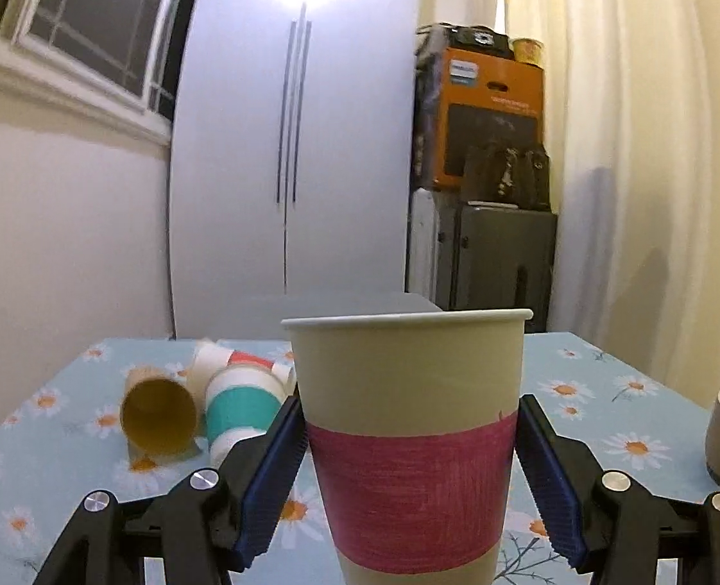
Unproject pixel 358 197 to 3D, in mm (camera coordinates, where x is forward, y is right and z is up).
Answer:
(1586, -11, 387)

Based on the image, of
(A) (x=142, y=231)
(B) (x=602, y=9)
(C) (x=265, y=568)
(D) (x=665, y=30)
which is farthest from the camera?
(A) (x=142, y=231)

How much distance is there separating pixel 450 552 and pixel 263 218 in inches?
62.02

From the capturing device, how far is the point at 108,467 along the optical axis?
0.257m

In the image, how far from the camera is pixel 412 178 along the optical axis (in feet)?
5.234

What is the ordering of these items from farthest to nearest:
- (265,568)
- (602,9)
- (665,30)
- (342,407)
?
(602,9)
(665,30)
(265,568)
(342,407)

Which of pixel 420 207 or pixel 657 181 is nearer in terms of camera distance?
pixel 657 181

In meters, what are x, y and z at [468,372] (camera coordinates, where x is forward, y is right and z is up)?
(0.084, 0.024, -0.018)

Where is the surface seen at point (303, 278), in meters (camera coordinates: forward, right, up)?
(1.635, -0.236, 0.057)

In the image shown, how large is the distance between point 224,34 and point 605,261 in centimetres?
168.0

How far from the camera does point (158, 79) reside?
1.268m

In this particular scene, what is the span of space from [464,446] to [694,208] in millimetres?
1011

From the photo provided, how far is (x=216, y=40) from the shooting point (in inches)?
53.37

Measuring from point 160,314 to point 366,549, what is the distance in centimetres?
163.8

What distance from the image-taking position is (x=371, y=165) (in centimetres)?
156.1

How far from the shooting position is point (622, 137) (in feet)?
2.782

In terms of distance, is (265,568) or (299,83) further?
(299,83)

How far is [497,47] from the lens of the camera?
1.227 m

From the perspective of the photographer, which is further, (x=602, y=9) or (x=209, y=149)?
(x=209, y=149)

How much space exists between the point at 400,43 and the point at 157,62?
1.009 m

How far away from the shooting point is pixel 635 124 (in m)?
0.813

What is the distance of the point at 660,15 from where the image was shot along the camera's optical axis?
66.5 centimetres

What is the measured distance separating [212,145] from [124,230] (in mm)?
523
